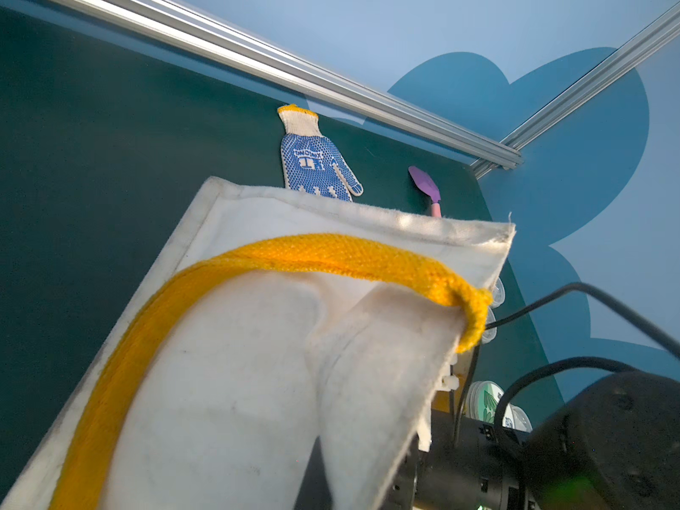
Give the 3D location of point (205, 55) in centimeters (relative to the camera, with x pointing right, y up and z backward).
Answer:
(-16.4, 22.6, -35.6)

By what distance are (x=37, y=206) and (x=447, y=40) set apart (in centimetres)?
59.1

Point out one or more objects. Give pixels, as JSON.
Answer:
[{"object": "yellow handle", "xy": [284, 255]}]

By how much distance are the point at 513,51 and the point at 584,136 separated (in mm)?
310

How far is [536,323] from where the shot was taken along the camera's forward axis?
770 millimetres

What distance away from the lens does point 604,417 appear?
0.11 meters

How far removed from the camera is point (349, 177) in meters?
0.47

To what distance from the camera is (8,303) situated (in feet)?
0.71

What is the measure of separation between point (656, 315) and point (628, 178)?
278 millimetres

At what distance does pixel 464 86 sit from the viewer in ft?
1.97

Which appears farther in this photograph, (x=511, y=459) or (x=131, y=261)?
(x=131, y=261)

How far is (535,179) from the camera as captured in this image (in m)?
0.79

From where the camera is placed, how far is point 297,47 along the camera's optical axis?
0.44 m

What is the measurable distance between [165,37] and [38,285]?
0.896ft

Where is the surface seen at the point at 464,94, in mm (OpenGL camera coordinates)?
(258, 311, -618)

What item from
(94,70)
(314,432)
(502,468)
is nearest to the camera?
(314,432)

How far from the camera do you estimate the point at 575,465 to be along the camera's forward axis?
0.11 metres

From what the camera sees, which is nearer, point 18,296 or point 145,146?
point 18,296
